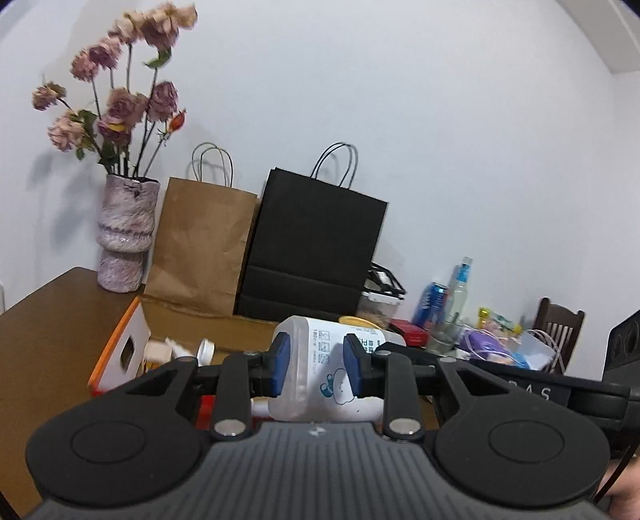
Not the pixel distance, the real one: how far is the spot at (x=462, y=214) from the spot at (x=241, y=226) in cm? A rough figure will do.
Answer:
61
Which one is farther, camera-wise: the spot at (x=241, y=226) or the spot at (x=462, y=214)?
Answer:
spot at (x=462, y=214)
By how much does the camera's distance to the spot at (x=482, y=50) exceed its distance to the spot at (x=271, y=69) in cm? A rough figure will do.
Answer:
9
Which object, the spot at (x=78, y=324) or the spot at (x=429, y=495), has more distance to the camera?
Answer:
spot at (x=78, y=324)
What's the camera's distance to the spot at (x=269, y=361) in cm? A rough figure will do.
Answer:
11
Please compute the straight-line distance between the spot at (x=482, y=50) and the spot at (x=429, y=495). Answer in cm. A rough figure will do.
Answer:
111
